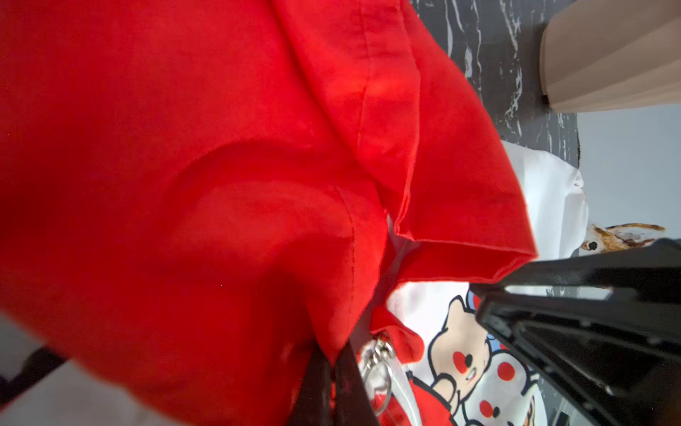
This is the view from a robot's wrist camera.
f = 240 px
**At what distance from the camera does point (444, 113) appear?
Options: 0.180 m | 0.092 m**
0.092 m

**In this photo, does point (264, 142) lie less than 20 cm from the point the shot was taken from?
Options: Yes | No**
Yes

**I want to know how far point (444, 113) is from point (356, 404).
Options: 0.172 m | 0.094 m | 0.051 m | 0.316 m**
0.094 m

